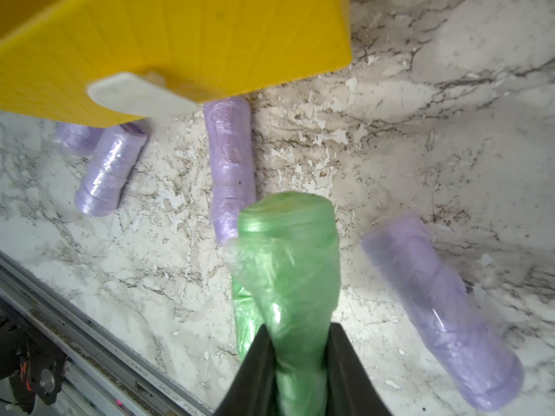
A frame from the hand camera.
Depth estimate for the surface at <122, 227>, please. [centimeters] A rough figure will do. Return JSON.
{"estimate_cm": 29}
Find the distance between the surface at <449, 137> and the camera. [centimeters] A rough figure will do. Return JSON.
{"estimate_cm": 14}
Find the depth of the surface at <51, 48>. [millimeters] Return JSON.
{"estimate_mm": 84}
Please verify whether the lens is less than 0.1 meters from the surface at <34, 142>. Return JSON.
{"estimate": false}
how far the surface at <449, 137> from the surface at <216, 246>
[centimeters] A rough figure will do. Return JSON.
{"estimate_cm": 20}
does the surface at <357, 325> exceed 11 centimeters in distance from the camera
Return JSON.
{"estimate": true}
